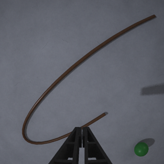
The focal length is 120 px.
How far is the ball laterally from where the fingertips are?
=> right: 14.1 cm
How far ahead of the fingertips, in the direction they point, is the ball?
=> 9.6 cm
